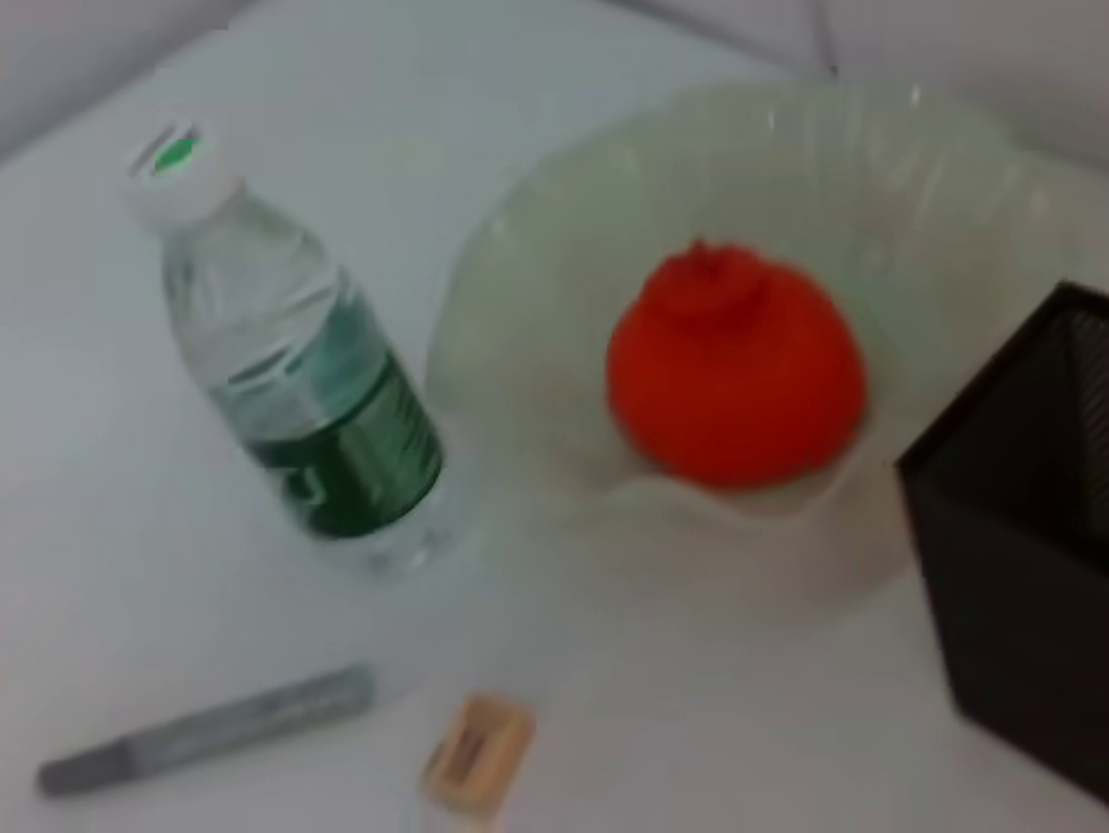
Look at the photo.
Suppose someone exchanges the positions of the tan eraser and the bottle seen at (279, 336); where would the tan eraser sit relative to the bottle seen at (279, 336) in the photo, right or left? left
To slide the tan eraser until it touches the bottle seen at (279, 336), which way, right or left, must the tan eraser be pushed as seen in the image? left
